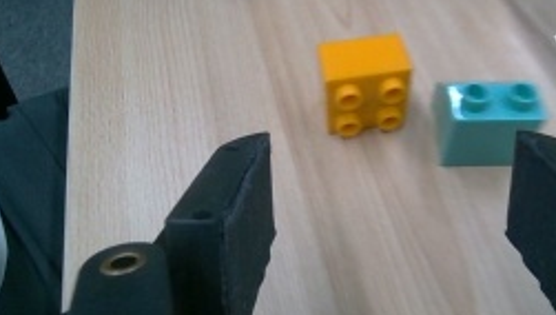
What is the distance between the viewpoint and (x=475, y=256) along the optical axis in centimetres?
15.6

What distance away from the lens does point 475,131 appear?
0.156 m

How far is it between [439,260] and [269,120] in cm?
8.6

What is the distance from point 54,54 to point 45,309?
42.65 inches

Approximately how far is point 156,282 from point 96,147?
146 mm

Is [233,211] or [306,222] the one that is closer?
[233,211]

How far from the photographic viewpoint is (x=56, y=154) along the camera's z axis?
30.2cm

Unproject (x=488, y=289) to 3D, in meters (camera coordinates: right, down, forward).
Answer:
(0.068, 0.043, 0.149)

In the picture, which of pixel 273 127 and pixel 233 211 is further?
pixel 273 127

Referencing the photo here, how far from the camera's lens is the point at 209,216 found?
74mm

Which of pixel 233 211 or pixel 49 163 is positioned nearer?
pixel 233 211

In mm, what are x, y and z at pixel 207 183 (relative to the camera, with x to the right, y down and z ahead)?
(-11, 4, 83)

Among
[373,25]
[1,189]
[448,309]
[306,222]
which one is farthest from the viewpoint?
[1,189]

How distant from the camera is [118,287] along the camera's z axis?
0.216 feet

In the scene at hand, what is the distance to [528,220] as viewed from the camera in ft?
0.291

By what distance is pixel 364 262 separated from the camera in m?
0.160

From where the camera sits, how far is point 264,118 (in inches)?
7.80

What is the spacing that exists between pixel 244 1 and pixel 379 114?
0.337 ft

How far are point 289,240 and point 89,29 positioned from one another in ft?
0.481

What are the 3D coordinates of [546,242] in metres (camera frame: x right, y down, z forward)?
(0.049, 0.016, 0.083)

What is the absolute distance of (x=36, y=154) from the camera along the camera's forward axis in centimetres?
30.3

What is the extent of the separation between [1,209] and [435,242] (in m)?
0.226

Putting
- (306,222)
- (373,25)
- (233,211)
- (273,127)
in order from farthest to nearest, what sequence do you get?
(373,25)
(273,127)
(306,222)
(233,211)
